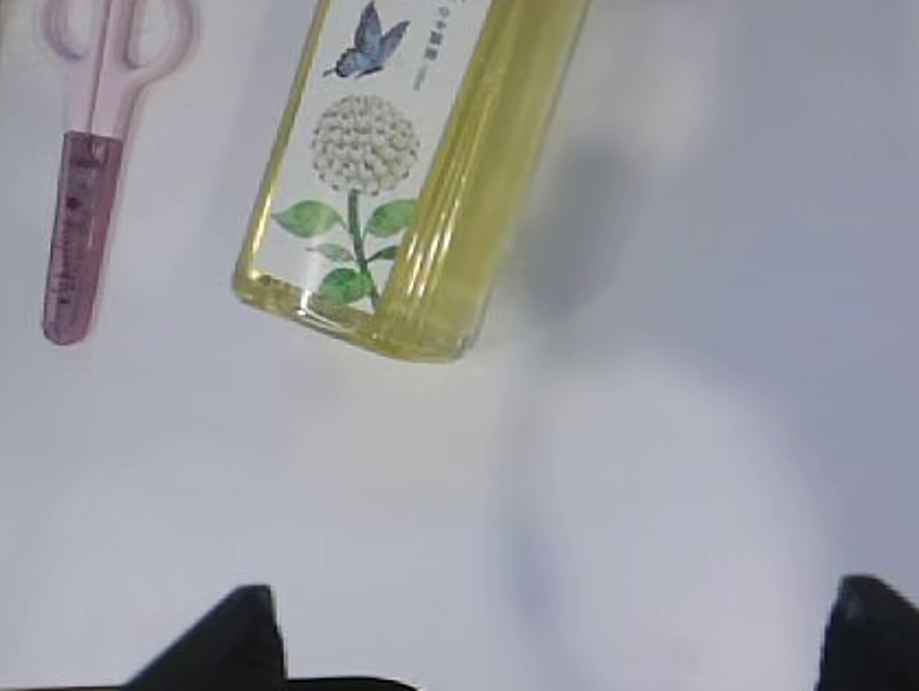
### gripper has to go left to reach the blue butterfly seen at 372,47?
yes

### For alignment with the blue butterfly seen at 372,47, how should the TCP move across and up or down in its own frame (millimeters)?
Move the gripper 40 millimeters to the left and 38 millimeters up.

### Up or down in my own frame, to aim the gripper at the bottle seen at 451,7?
To aim directly at the bottle seen at 451,7, the end effector must shift, in its own frame, up.

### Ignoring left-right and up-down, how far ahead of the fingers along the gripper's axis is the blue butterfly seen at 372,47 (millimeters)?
About 185 millimeters along the axis.

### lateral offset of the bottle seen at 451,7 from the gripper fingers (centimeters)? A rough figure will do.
Something like 2 centimeters to the left.

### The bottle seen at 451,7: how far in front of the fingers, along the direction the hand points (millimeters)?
185 millimeters ahead.

